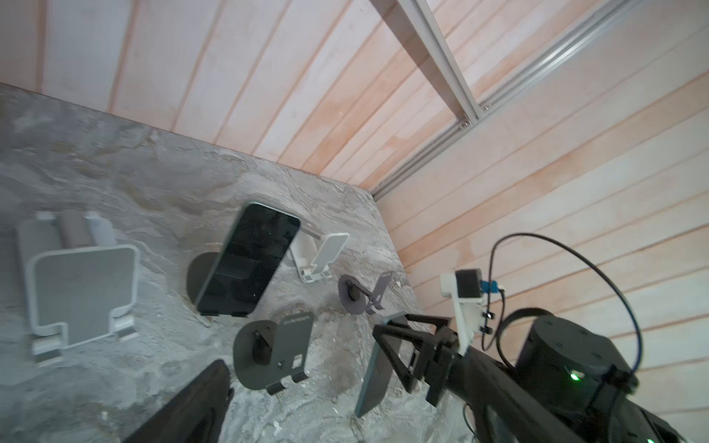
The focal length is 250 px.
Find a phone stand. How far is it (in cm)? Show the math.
Pixel: (284, 359)
Opposite edges: (233, 363), (307, 350)
Span in the image = sqrt((307 - 233)**2 + (363 - 350)**2) = 75 px
Actual span ~ 9.5 cm
Distance = focal length * actual span / span in the image = 250 * 9.5 / 75 = 31.7 cm
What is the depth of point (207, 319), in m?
0.319
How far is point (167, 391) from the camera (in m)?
0.261
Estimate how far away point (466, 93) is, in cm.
57.4
